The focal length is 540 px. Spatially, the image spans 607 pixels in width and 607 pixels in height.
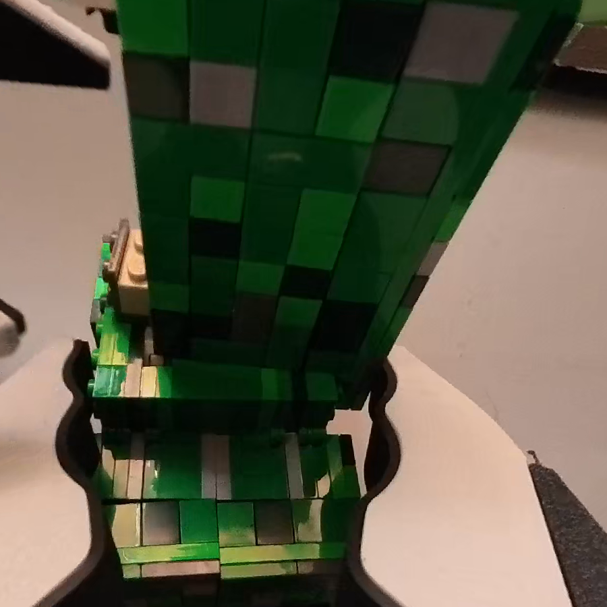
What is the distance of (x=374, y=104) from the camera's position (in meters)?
0.07

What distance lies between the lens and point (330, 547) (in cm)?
11.0

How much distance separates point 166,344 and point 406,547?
0.06 meters

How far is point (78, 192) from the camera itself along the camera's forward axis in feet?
0.78

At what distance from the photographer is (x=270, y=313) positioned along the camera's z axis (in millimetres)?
101

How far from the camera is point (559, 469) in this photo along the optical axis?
186mm

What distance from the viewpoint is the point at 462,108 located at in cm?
7.2

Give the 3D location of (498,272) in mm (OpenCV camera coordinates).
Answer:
(79, -10, 244)

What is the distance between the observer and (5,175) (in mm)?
240

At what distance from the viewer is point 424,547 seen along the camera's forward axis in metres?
0.07

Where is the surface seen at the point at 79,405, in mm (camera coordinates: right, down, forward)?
(-42, 19, 95)

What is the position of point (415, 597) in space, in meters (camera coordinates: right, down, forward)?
(0.014, 0.037, 0.066)

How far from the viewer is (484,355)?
0.21 m
